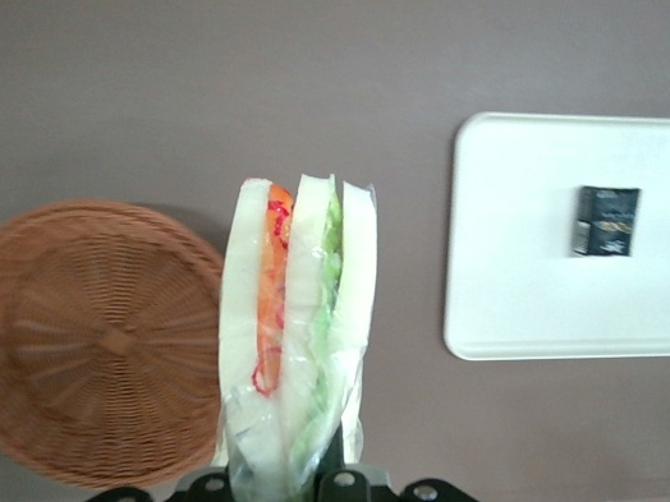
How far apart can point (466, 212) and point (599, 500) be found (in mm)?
413

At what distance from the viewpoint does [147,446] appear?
0.520 m

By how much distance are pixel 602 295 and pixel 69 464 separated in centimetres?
59.8

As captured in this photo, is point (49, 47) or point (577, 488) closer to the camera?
point (49, 47)

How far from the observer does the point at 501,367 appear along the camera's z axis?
556mm

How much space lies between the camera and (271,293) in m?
0.133

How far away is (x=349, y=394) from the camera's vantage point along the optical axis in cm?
12.9

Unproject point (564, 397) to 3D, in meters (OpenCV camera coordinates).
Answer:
(0.273, 0.175, 0.567)

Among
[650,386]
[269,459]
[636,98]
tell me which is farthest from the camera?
[650,386]

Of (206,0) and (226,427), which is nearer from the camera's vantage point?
(226,427)

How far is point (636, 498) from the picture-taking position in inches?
23.55

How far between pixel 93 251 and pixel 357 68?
31.7 cm

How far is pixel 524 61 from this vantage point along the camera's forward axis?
49.9 centimetres

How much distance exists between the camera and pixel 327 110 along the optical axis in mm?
499

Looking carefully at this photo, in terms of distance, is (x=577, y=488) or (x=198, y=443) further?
(x=577, y=488)

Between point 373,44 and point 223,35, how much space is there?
0.473 ft

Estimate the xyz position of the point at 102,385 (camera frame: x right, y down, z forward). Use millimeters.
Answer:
(-245, 142, 528)

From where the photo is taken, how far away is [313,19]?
0.485m

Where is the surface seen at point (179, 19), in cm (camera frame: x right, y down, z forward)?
(-14.5, -21.6, 47.9)

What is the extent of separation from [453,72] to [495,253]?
0.631 feet

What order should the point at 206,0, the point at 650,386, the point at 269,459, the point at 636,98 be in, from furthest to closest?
1. the point at 650,386
2. the point at 636,98
3. the point at 206,0
4. the point at 269,459

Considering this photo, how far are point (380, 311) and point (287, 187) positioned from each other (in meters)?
0.165

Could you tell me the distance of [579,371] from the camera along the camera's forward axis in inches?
22.12
